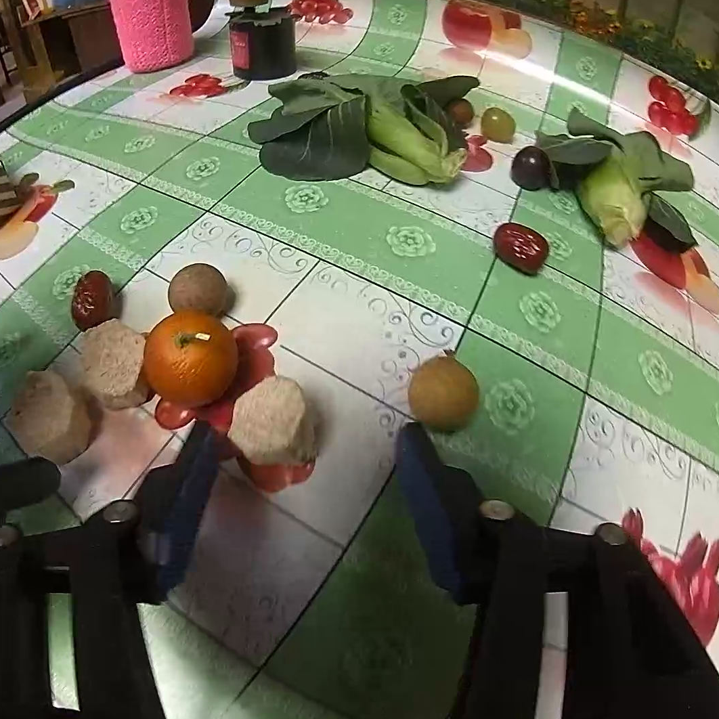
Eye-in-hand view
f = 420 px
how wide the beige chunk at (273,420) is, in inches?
1.0
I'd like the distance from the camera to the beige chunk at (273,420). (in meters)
0.116
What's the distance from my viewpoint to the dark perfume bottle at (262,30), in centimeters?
27.5
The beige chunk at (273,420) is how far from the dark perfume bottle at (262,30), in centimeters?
31.0
